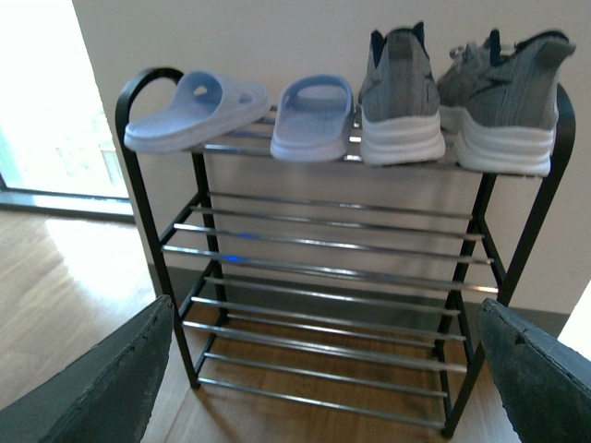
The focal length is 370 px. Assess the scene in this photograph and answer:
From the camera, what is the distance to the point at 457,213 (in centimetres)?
60.2

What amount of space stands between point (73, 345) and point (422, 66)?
1.109 m

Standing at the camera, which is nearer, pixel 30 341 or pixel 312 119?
pixel 312 119

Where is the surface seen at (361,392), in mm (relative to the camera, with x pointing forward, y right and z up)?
(737, 133, -337)

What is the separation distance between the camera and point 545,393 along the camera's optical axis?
0.075m

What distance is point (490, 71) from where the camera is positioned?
1.096 ft

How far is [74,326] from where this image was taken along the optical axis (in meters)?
1.074

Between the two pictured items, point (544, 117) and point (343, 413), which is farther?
point (343, 413)

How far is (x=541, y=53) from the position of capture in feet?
0.960

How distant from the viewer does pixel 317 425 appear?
69.0 cm

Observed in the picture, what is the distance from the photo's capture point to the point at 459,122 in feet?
1.238

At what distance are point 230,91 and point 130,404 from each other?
0.404m

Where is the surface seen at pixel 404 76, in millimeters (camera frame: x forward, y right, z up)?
(329, 97, 135)

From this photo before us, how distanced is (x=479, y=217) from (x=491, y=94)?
28.2cm

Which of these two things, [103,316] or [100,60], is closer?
[100,60]

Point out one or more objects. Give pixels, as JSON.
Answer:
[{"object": "wall", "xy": [278, 37]}, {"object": "rack", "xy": [343, 276]}]

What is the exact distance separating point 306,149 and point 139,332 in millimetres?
308

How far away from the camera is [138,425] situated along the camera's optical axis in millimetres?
82
